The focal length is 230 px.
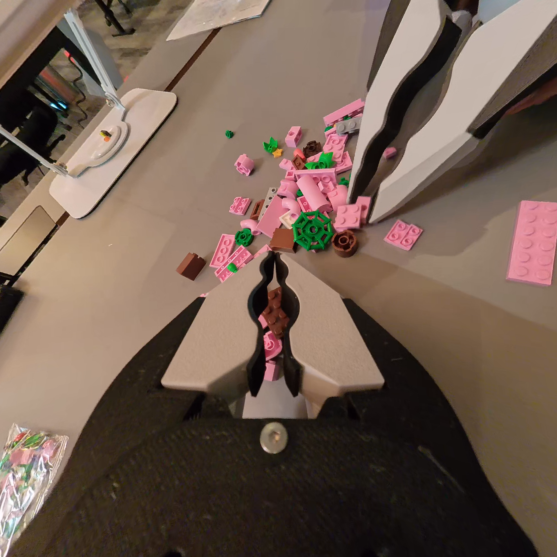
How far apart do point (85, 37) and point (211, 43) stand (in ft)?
0.555

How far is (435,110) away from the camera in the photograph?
112mm

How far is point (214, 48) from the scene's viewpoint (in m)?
0.347

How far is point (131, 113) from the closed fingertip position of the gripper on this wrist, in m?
0.398

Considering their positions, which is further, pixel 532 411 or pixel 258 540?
pixel 532 411

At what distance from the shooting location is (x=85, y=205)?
31.6 centimetres

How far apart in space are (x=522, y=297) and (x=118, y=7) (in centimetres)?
586.0

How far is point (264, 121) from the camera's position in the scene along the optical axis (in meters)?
0.246

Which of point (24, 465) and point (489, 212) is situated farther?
point (24, 465)

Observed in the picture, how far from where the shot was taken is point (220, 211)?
0.223 metres

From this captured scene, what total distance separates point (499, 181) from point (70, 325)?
1.258 feet

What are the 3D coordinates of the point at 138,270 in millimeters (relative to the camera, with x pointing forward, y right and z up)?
(237, -142, 8)

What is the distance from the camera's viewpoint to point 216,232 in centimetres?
21.5

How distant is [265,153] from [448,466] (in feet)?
0.808

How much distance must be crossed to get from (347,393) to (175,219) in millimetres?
238

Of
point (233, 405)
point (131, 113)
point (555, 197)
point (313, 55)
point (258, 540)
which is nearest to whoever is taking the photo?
point (258, 540)

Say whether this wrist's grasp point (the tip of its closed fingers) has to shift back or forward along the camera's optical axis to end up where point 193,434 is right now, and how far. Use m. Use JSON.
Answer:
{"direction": "back", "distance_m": 0.102}

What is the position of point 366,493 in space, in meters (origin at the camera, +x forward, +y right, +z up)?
(0.043, 0.016, -0.039)

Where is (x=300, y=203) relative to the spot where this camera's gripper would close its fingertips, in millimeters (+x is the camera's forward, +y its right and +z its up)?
(26, 17, 43)

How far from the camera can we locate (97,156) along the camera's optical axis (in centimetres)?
33.9

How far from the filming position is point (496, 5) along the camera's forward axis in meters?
0.101

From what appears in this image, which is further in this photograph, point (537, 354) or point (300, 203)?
point (300, 203)

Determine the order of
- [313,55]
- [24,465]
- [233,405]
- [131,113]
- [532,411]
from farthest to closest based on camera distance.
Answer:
1. [131,113]
2. [313,55]
3. [24,465]
4. [532,411]
5. [233,405]

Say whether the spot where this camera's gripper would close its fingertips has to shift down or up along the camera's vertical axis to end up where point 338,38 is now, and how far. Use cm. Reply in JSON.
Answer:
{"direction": "up", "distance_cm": 24.0}

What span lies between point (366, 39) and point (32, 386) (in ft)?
1.567

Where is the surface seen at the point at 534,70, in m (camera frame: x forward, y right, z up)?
(0.085, 0.093, 0.076)

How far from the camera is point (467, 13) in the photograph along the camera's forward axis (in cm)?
11.3
